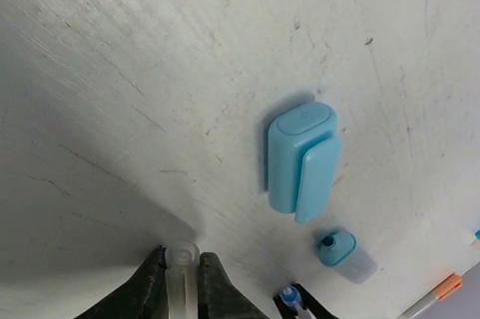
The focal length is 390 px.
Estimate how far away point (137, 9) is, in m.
0.082
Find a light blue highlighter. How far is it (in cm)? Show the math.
Location: (303, 142)
Opposite edges: (268, 162), (336, 162)
Span in the image = 336 - 268 = 68 px
Real span ≈ 2.3 cm
Depth = focal length * real span / span in the image = 390 * 2.3 / 68 = 13.2 cm
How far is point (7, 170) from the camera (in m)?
0.092
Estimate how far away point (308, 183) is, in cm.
13.2
